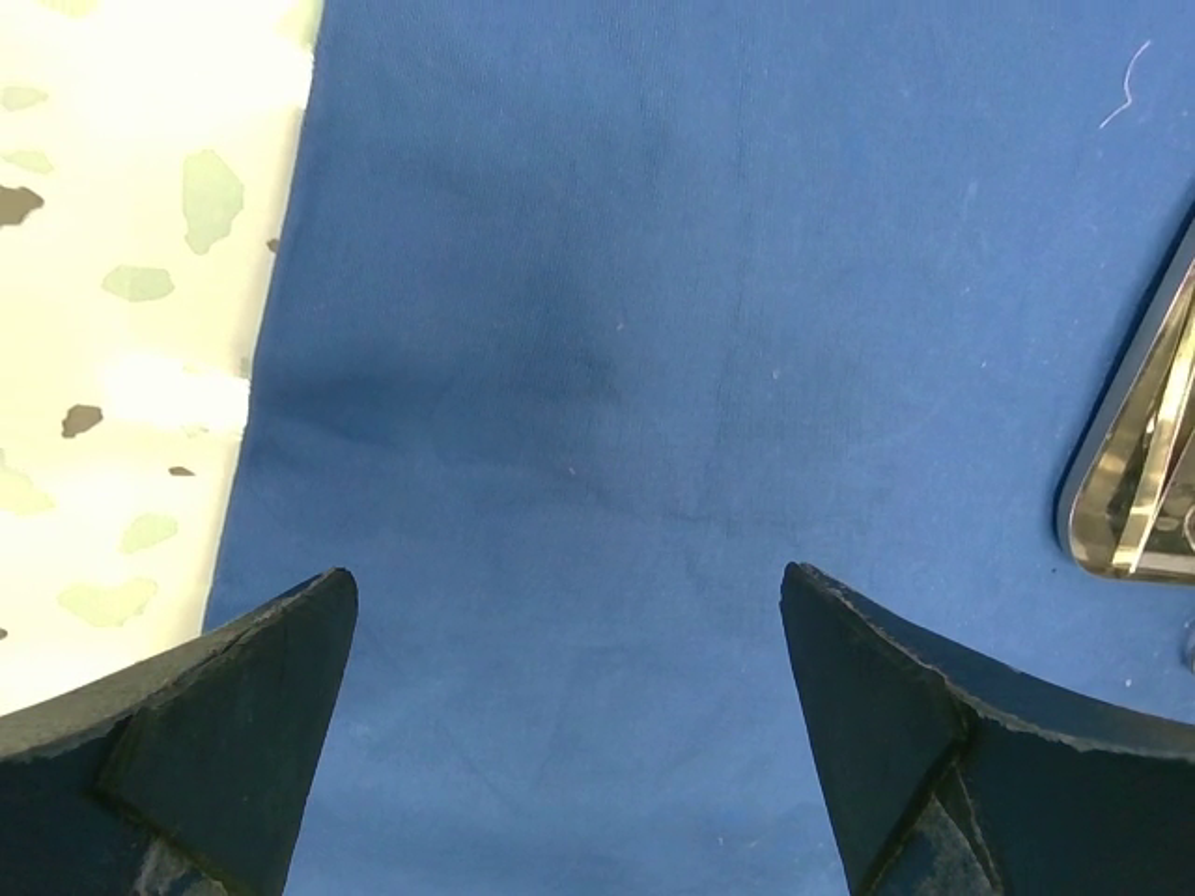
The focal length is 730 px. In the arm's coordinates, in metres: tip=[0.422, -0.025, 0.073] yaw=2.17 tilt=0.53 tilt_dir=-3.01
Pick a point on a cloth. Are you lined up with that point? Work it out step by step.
Cloth: at (669, 299)
Where the gripper would land: (526, 475)
Offset right in the picture ≈ 0.038 m
Offset up in the picture ≈ 0.045 m
Picture right, in the arm's axes = (cos(yaw), sin(yaw)) = (cos(2.17), sin(2.17)) = (-0.564, 0.826)
Picture up, in the arm's axes = (-sin(yaw), cos(yaw)) = (-0.826, -0.564)
Move = offset right × picture right + offset up × picture up = 0.038 × (-0.564, 0.826) + 0.045 × (-0.826, -0.564) = (-0.059, 0.006) m
Goal = tip + move = (0.422, -0.025) + (-0.059, 0.006) = (0.363, -0.019) m
Distance to move = √((-0.059)² + 0.006²) = 0.059 m
Lined up (within 0.02 m)? 0.059 ≥ 0.02, so no
